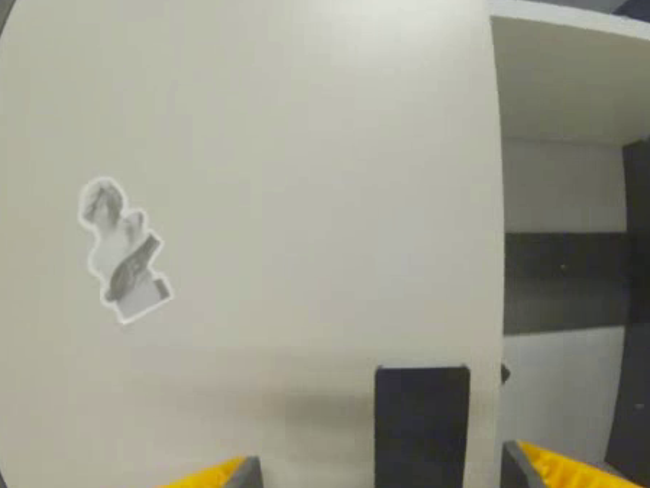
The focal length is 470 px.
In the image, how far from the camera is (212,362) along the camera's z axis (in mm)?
168

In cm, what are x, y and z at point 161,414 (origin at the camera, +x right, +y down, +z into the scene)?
(-6.8, 7.8, 16.8)

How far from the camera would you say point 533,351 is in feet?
1.434

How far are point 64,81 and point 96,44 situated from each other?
0.024 metres

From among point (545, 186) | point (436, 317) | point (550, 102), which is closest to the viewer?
point (436, 317)

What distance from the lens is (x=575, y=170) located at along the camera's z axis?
0.430 metres

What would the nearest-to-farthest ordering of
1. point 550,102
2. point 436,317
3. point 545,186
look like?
point 436,317
point 550,102
point 545,186

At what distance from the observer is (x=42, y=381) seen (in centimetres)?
17.1

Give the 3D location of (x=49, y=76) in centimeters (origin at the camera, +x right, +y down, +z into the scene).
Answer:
(-13.1, -8.6, 17.4)

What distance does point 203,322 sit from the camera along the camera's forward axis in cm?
16.9

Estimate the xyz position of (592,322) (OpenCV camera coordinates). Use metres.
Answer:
(0.285, 0.099, 0.431)

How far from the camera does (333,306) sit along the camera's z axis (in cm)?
16.7

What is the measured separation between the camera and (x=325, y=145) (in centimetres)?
16.9

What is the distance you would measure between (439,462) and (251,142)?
0.468 ft

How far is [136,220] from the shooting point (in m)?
0.171

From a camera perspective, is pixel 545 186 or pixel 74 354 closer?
pixel 74 354

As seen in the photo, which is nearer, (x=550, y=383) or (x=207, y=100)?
(x=207, y=100)

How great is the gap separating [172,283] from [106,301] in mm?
32

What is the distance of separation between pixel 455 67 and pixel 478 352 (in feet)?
0.419

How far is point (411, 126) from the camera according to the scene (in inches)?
6.60

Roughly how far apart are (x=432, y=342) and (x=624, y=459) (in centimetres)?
44.8

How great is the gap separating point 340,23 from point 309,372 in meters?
0.157

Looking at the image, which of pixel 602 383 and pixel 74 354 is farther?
pixel 602 383
